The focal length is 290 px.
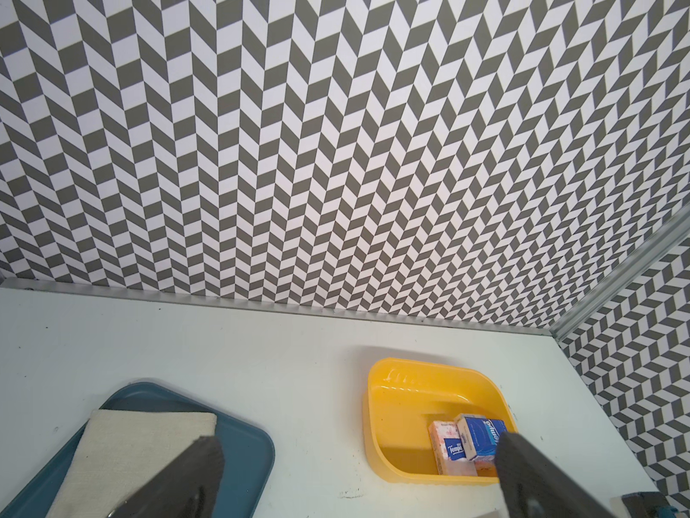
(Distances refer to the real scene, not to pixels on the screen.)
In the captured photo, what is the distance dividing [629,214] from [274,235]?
66.5 cm

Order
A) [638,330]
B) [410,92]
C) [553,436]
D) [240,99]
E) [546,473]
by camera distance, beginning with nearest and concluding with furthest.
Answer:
[546,473] → [240,99] → [410,92] → [553,436] → [638,330]

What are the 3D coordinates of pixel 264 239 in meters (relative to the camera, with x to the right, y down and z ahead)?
(-0.129, -0.028, 0.459)

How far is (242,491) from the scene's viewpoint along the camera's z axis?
0.342 metres

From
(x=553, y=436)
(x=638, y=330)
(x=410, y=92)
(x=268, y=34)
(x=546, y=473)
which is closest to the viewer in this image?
(x=546, y=473)

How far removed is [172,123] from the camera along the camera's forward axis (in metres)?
0.338

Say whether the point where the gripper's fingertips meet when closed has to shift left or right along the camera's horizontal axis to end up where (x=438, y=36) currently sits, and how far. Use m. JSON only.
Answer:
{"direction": "right", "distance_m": 0.105}

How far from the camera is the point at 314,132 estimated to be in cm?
37.1

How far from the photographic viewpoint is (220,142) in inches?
14.16

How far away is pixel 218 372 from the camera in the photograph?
0.435 meters

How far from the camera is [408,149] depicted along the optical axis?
409 millimetres

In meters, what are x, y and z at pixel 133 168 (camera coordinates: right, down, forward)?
(-0.269, -0.107, 0.361)

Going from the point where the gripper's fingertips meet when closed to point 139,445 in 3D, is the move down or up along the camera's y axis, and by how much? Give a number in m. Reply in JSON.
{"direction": "down", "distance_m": 0.156}

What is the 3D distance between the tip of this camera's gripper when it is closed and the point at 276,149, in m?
0.349

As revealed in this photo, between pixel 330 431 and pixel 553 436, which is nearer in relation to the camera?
pixel 330 431

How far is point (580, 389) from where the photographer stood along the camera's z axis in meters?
0.664

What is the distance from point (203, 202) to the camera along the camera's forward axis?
1.328 ft

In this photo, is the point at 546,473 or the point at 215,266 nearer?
the point at 546,473

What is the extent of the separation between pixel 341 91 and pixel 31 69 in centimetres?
31.7

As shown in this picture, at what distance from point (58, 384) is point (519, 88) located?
2.283 ft

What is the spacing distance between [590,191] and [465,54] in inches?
13.81

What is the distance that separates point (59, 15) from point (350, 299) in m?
0.511

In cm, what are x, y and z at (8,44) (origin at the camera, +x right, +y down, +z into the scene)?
(-32.2, -19.2, 27.5)

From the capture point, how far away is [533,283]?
0.658 metres

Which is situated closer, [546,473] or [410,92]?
[546,473]

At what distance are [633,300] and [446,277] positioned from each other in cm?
44.7

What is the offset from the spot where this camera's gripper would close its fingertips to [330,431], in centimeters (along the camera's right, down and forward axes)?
(-2.0, 18.9, 33.3)
